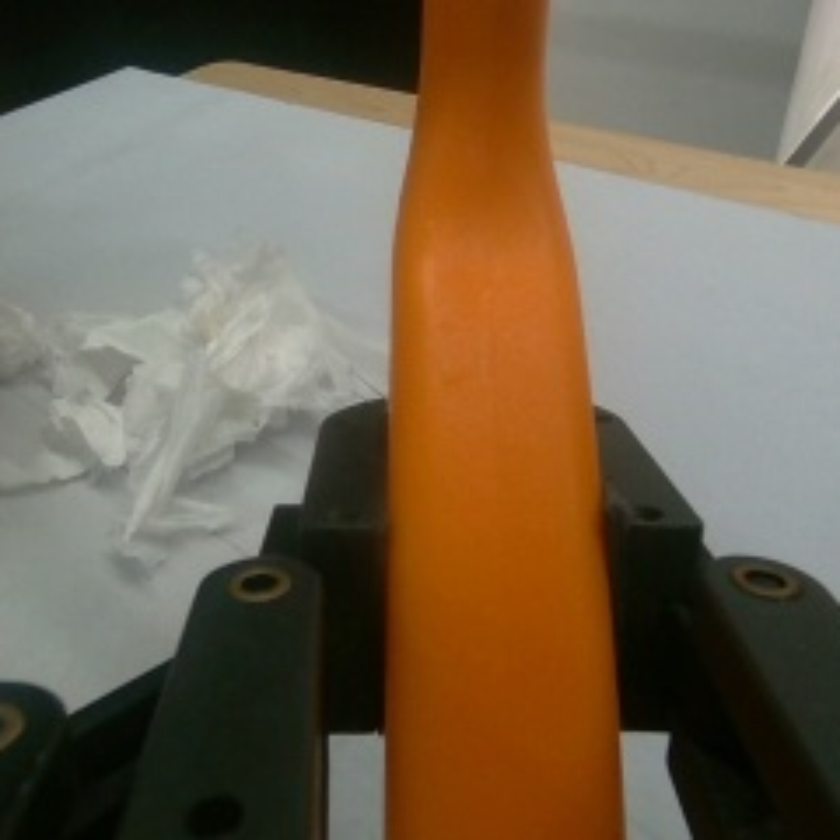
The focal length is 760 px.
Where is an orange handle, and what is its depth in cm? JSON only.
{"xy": [505, 726], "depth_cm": 6.9}
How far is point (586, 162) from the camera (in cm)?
47.3
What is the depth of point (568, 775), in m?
0.07
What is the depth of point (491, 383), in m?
0.08
